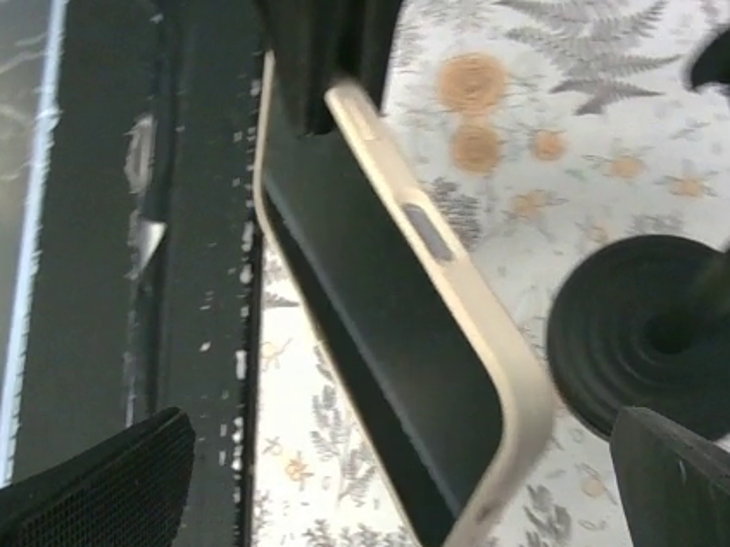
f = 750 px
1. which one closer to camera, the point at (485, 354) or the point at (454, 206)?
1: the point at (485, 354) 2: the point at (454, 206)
1
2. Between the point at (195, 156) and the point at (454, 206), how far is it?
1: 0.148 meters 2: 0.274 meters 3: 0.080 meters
1
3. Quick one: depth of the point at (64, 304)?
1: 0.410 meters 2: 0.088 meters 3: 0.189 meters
1
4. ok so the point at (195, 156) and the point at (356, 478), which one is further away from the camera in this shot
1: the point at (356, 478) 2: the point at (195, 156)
2
